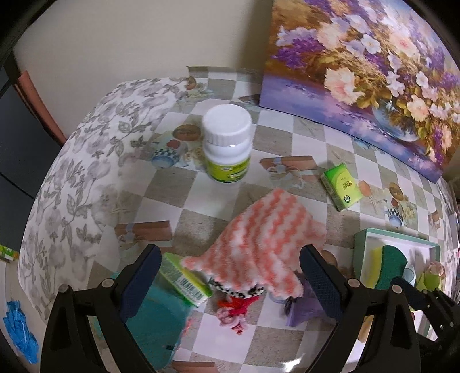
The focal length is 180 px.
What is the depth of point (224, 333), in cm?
16.8
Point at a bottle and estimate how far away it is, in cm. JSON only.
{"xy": [227, 143], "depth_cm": 16.8}
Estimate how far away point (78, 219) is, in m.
0.226
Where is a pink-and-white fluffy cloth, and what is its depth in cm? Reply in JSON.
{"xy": [258, 249], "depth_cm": 16.1}
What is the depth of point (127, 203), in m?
0.239
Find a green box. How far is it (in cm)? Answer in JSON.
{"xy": [344, 190], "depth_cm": 21.7}
